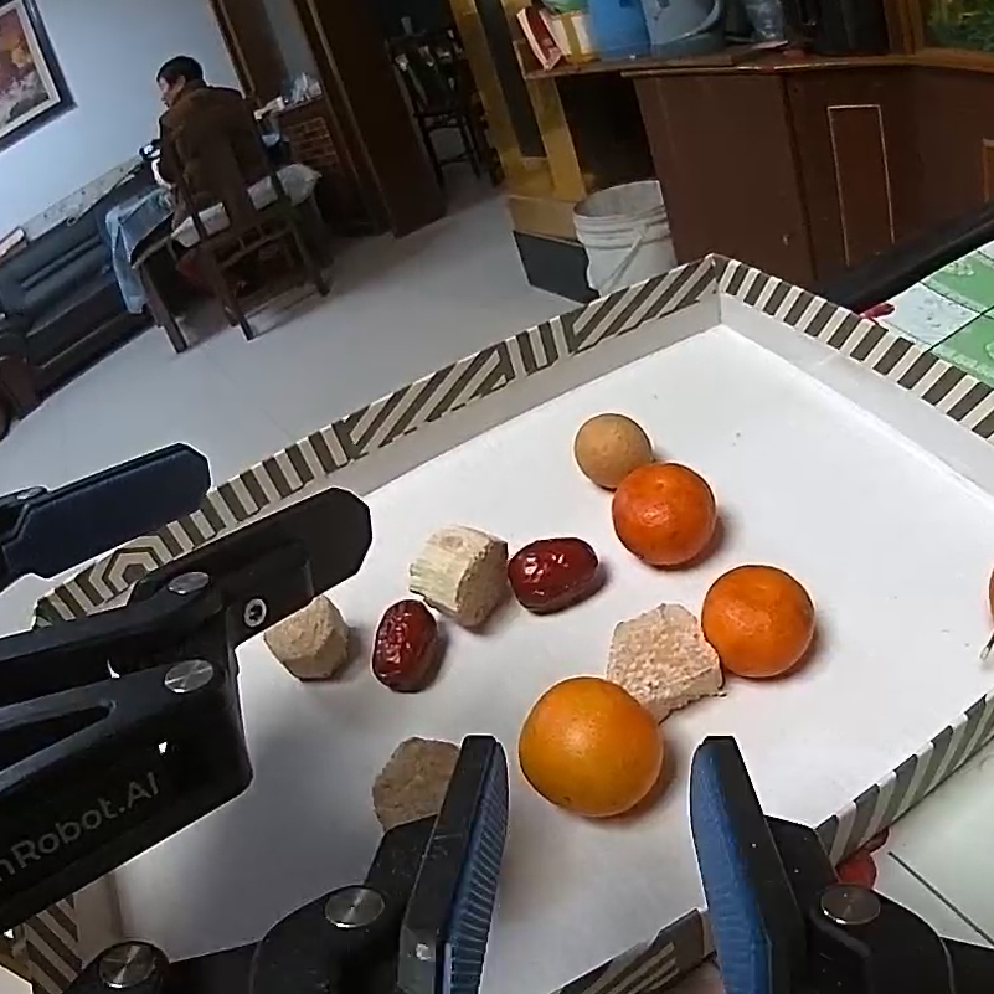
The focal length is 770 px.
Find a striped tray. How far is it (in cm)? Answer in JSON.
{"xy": [52, 943], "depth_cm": 14.9}
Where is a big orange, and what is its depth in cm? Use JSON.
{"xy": [665, 511], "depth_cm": 22.9}
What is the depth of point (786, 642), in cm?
19.3
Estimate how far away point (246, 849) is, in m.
0.199
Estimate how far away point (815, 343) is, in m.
0.287
